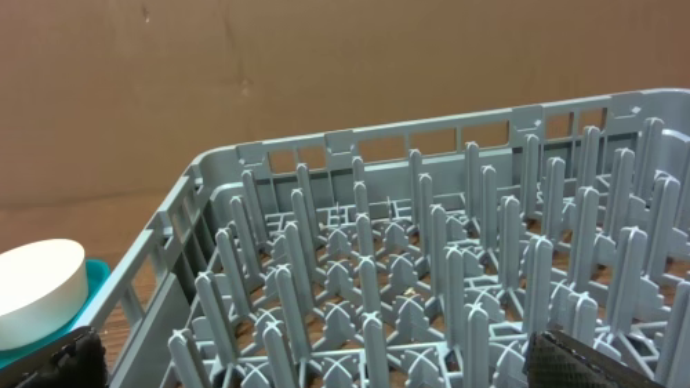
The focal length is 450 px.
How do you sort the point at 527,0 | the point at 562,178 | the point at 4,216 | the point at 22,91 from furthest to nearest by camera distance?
the point at 4,216 > the point at 22,91 > the point at 527,0 > the point at 562,178

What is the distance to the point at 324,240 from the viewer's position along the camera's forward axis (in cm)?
44.4

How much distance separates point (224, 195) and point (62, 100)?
314 millimetres

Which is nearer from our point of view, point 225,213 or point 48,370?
point 48,370

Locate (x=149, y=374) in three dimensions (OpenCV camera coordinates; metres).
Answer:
(-0.130, 0.120, 0.289)

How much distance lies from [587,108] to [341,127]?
285 millimetres

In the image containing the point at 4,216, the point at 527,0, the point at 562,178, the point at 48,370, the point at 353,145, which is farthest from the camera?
the point at 4,216

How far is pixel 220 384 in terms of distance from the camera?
0.308 m

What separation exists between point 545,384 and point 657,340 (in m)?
0.255

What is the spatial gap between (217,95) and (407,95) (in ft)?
0.823

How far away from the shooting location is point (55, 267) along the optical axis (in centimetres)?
39.6

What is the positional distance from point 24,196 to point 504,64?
720 mm

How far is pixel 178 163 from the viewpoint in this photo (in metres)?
0.629

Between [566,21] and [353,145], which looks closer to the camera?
[353,145]

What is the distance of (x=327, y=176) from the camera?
1.583ft

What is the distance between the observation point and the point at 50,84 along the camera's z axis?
58.2 cm

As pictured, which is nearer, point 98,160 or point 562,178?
point 562,178

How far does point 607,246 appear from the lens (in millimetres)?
365

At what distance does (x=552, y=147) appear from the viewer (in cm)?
47.9

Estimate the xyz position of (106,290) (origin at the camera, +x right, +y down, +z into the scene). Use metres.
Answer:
(-0.147, 0.060, 0.266)

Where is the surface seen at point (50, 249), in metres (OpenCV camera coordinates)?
(-0.292, 0.055, 0.424)

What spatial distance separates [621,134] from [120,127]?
0.612 metres

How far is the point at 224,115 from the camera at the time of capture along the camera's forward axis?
597mm
